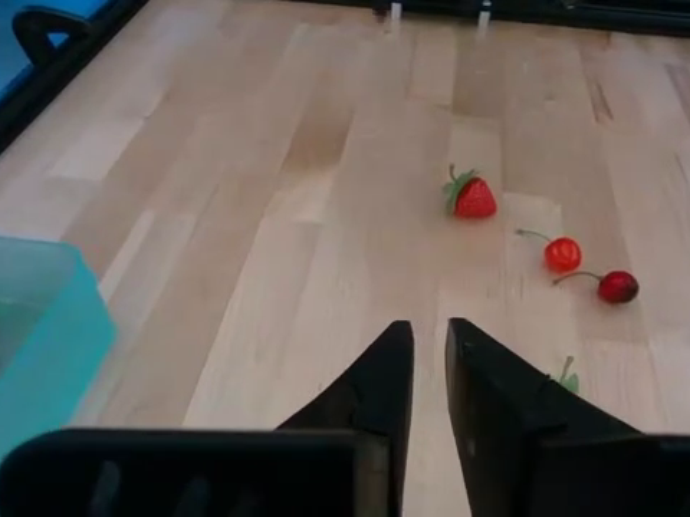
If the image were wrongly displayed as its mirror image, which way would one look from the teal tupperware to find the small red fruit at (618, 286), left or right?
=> Left.
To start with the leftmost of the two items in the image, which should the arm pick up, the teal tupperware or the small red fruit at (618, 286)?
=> The teal tupperware.
